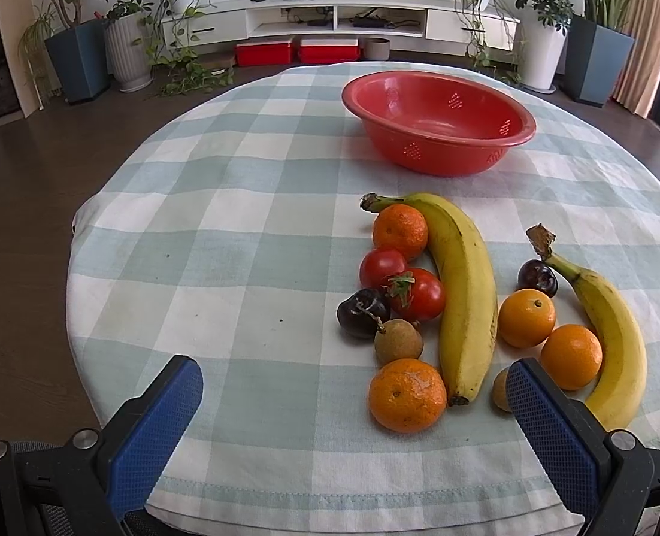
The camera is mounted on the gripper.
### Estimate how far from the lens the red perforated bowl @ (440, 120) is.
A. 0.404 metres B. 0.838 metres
A

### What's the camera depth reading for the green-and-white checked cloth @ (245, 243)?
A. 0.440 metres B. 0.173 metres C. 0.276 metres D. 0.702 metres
C

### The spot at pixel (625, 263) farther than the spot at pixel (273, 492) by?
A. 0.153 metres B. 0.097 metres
B

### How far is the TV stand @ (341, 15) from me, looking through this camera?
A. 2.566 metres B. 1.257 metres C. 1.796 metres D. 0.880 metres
C

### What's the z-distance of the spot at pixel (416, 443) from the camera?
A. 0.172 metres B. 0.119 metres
A

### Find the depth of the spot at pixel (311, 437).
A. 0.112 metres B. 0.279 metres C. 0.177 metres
C

